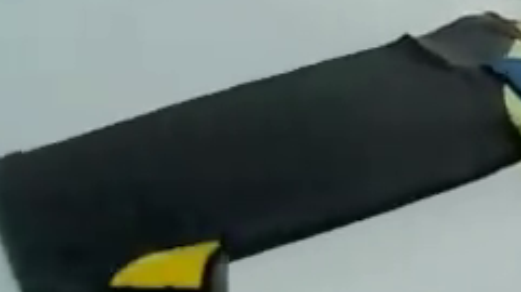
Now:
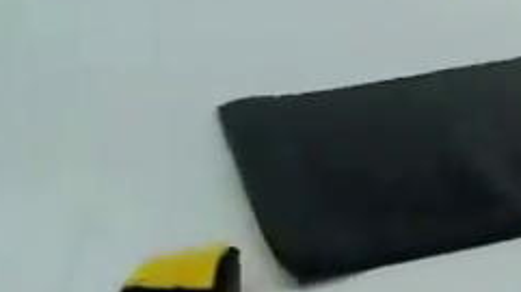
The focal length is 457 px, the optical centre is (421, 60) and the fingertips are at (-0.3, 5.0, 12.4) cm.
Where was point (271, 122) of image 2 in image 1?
[23, 178]
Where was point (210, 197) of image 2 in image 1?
out of view
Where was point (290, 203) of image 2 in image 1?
[43, 250]
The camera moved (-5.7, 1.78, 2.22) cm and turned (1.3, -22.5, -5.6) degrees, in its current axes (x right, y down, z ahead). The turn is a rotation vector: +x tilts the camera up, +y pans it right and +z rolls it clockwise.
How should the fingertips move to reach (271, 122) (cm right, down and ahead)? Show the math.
Match in image 1: (23, 178)
Lens distortion: too large to triangulate
Depth ≈ 18.8 cm
Right of the camera ≈ -6.4 cm
Down from the camera ≈ 2.6 cm
Offset = (right, down, depth) - fingertips = (-6.4, 2.6, 18.8) - (-0.3, 5.0, 12.4) = (-6.1, -2.4, 6.4) cm
Between the fingers? no
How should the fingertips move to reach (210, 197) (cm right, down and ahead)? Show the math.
Match in image 1: out of view, so can't triangulate
Depth ≈ 15.0 cm
Right of the camera ≈ -7.7 cm
Down from the camera ≈ 5.0 cm
Offset = (right, down, depth) - fingertips = (-7.7, 5.0, 15.0) - (-0.3, 5.0, 12.4) = (-7.4, 0.0, 2.6) cm
Between the fingers? no
